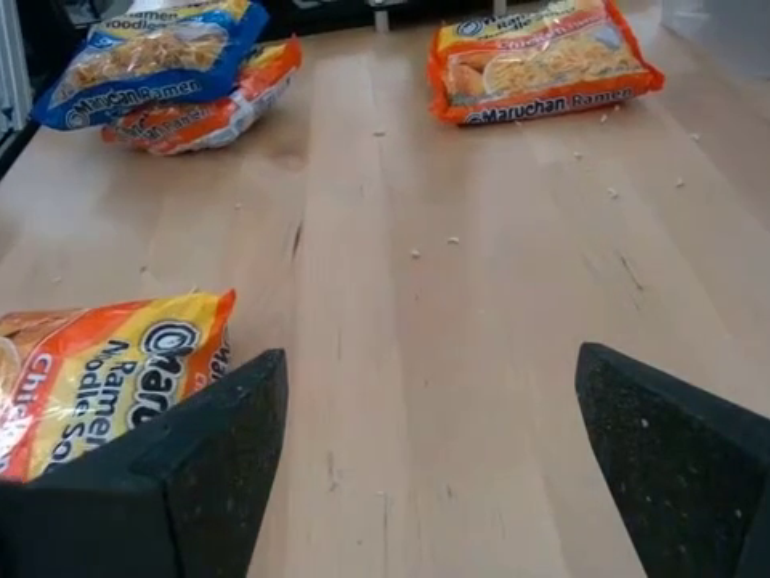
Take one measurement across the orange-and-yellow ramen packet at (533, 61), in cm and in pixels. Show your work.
True span: about 13.5 cm
Endpoints: (431, 81), (637, 41)
Apparent span = sqrt((637 - 431)^2 + (81 - 41)^2) = 210 px
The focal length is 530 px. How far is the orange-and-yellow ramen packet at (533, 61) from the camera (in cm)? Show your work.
Distance = focal length * true span / apparent span = 530 * 13.5 / 210 = 34.1 cm
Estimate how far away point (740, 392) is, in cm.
19.9
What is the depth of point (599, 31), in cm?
34.4
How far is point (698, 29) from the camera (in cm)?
38.1
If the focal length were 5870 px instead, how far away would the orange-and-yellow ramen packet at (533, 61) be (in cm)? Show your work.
Distance = focal length * true span / apparent span = 5870 * 13.5 / 210 = 377.4 cm
